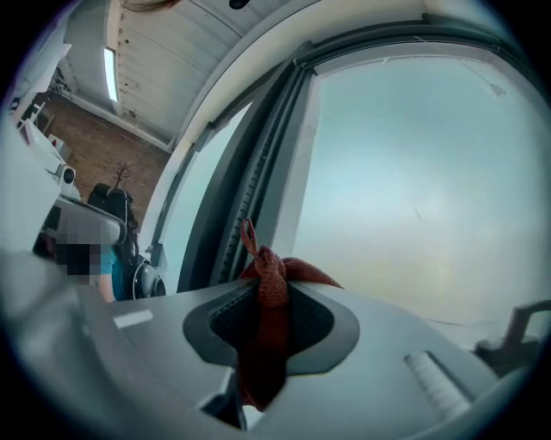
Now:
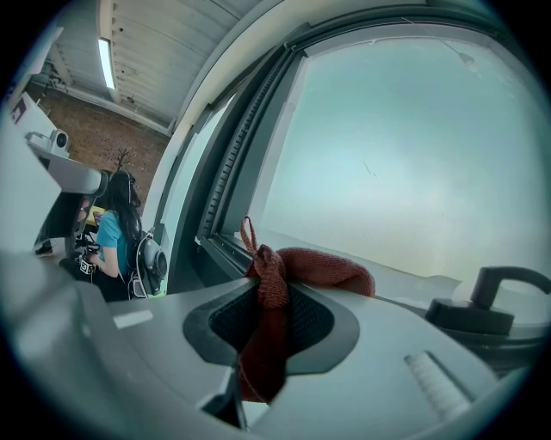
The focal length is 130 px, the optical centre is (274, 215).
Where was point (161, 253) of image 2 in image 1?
[159, 281]
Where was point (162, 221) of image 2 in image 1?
[160, 241]
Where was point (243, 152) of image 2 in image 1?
[263, 180]
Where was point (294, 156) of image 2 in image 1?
[327, 187]
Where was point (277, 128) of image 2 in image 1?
[298, 150]
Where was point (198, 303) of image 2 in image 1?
on the gripper
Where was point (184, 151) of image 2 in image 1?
[185, 169]
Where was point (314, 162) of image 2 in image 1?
[357, 197]
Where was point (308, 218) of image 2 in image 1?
[357, 269]
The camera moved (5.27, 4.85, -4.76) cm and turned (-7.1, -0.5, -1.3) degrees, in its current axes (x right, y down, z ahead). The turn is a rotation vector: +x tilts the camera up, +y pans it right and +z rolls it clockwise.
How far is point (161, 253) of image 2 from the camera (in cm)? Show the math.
Same point in image 1: (159, 281)
Lens distortion: too large to triangulate
Depth ≈ 66.3 cm
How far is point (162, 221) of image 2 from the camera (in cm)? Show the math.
Same point in image 1: (160, 241)
Lens distortion: too large to triangulate
Depth ≈ 142.1 cm
